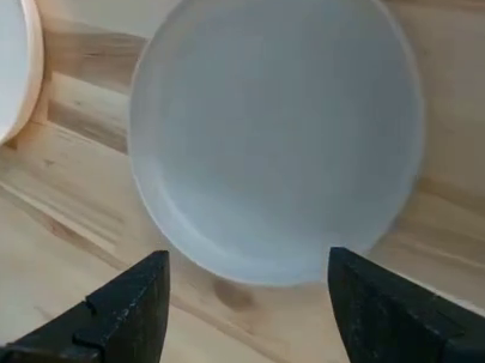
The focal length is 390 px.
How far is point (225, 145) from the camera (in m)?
0.26
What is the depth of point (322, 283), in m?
0.24
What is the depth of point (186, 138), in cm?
27.6
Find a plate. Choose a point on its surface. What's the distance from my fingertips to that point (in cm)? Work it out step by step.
Where the fingertips would meet: pixel (251, 266), depth ≈ 10.9 cm
Plate: pixel (276, 109), depth ≈ 23.8 cm
Ahead = object depth - fingertip depth = 23.8 - 10.9 = 12.9 cm
Right of the fingertips ≈ 2.8 cm
Down from the fingertips ≈ -7.4 cm
Total distance = √(ahead² + right² + down²) = √(12.9² + 2.8² + (-7.4)²) = 15.1 cm
